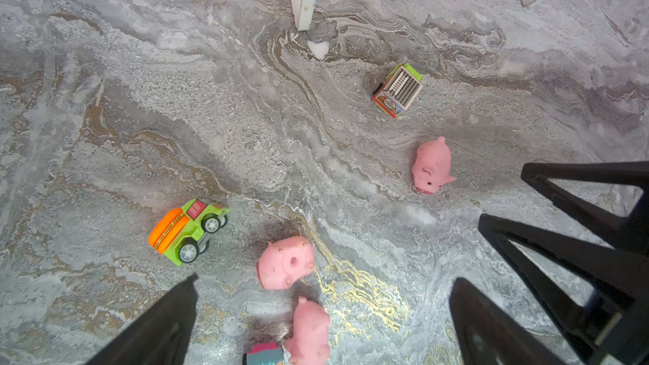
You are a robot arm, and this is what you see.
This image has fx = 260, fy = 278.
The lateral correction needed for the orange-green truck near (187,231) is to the left.
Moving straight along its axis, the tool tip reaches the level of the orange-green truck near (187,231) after 0.078 m.
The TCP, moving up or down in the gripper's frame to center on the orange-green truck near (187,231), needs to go 0.049 m down.
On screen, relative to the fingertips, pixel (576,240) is higher.
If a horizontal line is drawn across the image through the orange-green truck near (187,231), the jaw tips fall below it.
